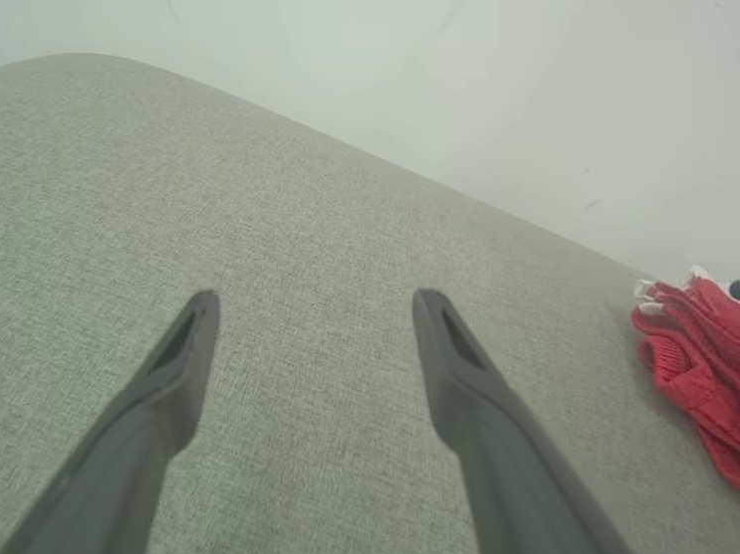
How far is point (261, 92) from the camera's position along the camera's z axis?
24.46 inches

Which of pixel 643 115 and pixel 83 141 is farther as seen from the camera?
pixel 643 115

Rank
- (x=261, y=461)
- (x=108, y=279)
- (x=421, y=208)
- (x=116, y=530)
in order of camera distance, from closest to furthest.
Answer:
(x=116, y=530) → (x=261, y=461) → (x=108, y=279) → (x=421, y=208)

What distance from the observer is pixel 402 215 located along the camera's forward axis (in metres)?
0.361

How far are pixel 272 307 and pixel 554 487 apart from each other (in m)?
0.182

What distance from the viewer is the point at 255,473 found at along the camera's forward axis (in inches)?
6.80

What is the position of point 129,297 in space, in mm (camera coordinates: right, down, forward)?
(-108, 9, 207)

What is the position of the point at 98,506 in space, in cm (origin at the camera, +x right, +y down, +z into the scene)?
(-3.6, 3.1, 5.9)

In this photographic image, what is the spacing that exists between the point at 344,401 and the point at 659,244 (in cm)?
61.4

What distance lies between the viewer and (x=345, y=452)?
192mm

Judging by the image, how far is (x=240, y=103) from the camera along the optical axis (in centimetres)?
43.7

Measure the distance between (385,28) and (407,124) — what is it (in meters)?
0.114

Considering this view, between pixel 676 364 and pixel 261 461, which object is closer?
pixel 261 461

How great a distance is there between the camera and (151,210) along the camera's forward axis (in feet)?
0.835

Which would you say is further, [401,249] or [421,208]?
[421,208]

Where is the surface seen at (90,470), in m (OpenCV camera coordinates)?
(-0.039, 0.028, 0.063)

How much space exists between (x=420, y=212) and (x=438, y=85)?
0.290m

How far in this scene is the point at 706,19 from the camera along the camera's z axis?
54.5 centimetres

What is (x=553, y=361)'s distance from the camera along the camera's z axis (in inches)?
11.26

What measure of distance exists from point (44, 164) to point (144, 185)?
2.23 inches

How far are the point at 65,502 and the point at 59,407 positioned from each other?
12.8cm

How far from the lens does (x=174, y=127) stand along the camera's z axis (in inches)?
13.53

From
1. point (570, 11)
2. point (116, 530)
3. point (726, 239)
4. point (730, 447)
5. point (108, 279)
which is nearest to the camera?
point (116, 530)
